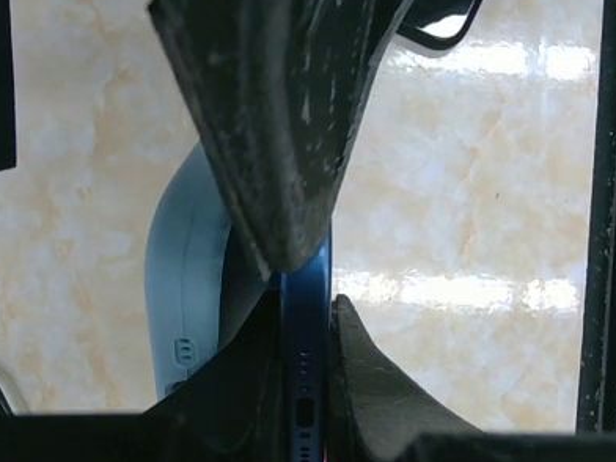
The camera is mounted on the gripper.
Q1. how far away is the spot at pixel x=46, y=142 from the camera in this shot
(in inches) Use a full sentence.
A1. Seen from the camera, the spot at pixel x=46, y=142 lies at a depth of 12.4 inches.

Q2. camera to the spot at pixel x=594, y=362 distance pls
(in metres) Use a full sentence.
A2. The z-distance from the camera to the spot at pixel x=594, y=362 is 0.322 metres.

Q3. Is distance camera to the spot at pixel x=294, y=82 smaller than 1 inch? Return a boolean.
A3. False

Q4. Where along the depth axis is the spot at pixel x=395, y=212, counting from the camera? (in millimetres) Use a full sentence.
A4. The distance from the camera to the spot at pixel x=395, y=212 is 319 millimetres.

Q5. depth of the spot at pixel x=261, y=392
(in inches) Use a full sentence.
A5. The camera is separated from the spot at pixel x=261, y=392 by 3.4 inches.

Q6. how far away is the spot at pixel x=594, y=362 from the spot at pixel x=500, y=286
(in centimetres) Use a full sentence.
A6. Between the spot at pixel x=500, y=286 and the spot at pixel x=594, y=362, the distance is 6.4 centimetres.

